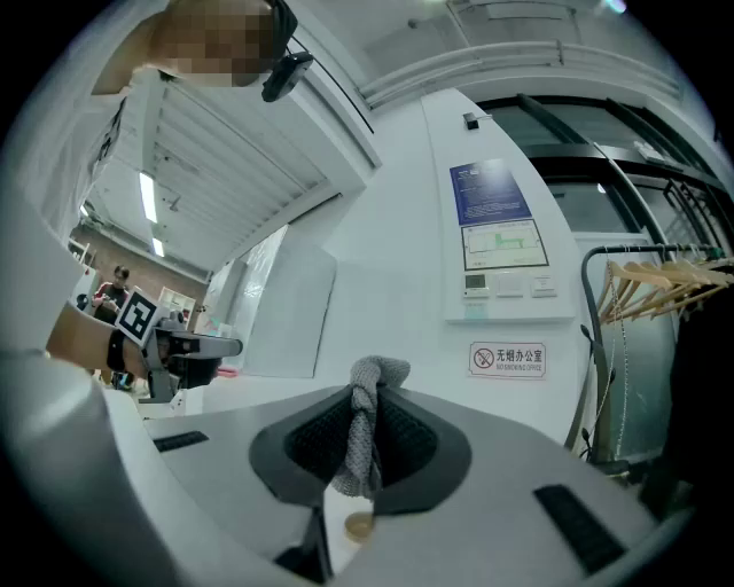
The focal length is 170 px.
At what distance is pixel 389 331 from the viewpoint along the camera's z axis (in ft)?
2.311

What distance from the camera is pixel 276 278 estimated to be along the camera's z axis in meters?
0.691

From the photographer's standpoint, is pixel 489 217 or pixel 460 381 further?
pixel 489 217

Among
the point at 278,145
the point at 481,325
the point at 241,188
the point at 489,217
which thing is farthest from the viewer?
the point at 241,188

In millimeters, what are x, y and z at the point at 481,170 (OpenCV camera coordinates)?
(602, -665, 695)

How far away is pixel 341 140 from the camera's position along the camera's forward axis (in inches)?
39.18

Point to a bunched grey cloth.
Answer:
(365,431)

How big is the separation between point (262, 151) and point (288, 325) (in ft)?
5.432

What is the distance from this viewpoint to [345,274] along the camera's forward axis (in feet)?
3.177

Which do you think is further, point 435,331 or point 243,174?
point 243,174

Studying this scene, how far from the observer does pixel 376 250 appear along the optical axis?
36.15 inches

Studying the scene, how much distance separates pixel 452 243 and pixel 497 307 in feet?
1.033

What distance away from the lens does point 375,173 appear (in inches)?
50.26

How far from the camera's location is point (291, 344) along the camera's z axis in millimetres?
725

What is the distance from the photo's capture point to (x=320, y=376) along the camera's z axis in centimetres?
78.4

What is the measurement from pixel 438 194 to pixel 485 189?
26.2cm

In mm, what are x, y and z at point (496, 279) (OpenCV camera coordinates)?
(440, -57, 509)

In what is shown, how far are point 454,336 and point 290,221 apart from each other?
201.2 cm
